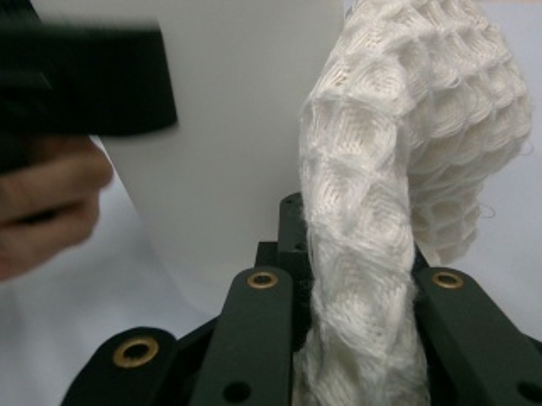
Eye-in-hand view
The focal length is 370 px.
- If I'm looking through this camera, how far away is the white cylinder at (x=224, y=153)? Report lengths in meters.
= 0.145
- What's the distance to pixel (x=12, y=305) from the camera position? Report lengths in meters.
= 0.252
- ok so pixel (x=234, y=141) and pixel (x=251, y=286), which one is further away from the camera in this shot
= pixel (x=234, y=141)
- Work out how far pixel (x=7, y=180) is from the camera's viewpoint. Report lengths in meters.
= 0.145
